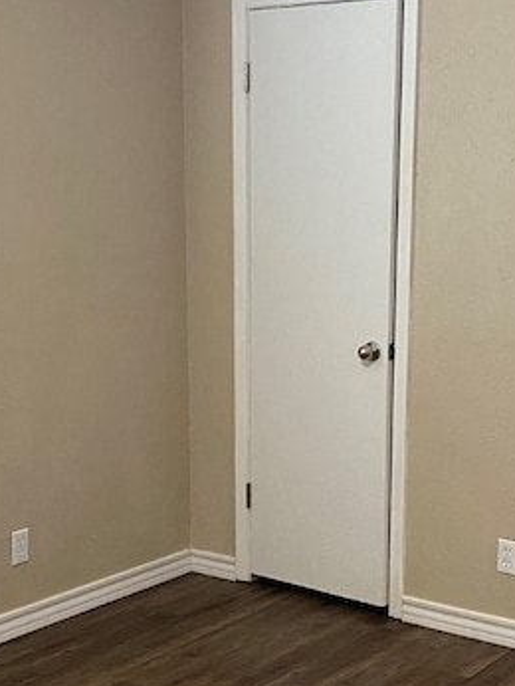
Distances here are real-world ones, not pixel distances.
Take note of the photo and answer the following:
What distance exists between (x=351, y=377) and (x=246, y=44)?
1.23 meters

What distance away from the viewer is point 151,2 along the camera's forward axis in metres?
4.48

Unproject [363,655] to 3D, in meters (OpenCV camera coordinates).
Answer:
(0.35, 1.02, 3.97)

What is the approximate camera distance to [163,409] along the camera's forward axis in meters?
4.68

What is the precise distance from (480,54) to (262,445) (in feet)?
5.23

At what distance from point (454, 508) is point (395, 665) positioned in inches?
22.5

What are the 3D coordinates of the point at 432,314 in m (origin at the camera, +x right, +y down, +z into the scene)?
(0.58, -0.09, 4.09)

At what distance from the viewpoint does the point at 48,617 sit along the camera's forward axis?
14.0ft

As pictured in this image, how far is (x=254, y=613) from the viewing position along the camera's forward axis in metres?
4.38

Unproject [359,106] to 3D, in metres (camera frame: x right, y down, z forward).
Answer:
(0.34, -0.78, 4.18)

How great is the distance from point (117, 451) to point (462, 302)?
1.37 metres

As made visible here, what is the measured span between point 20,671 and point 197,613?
29.2 inches

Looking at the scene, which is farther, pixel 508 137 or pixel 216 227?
pixel 216 227

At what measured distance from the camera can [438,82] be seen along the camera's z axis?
4010 millimetres

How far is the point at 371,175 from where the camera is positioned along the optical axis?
418 cm

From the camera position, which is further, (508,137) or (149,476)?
(149,476)

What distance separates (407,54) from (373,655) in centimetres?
195

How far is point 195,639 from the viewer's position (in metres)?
4.14

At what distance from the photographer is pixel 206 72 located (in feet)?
15.0

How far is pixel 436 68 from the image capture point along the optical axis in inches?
158
